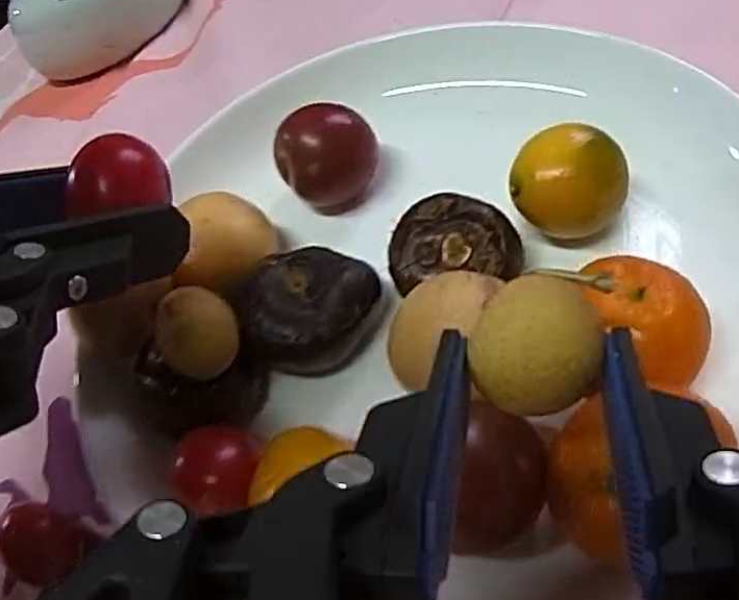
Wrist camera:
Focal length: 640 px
**Question:** Determine whether the tan longan at (536, 357) is positioned at a distance of less than 30cm from the camera. Return JSON.
**Answer:** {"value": true}

**Question:** Which of these two is further from the camera: pixel (527, 348), pixel (600, 553)? Return JSON.
**Answer:** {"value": "pixel (600, 553)"}

**Question:** Range to pixel (572, 399) (centimetres)? Return JSON.
**Answer:** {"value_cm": 11.1}

**Question:** Distance of pixel (3, 339) relative to the tan longan at (536, 357) (centimetres)? Return JSON.
**Answer:** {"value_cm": 9.0}

**Question:** Depth to pixel (343, 351), please. (Unit: centimetres) Return JSON.
**Answer:** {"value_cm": 20.1}

**Question:** Give the depth of pixel (106, 470) relative to the camera. (Unit: centimetres) Return JSON.
**Answer:** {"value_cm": 18.2}

**Question:** Tell me how far into the scene pixel (403, 491) sits, measured from the camera. (Unit: centimetres) Return JSON.
**Answer:** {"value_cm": 8.5}

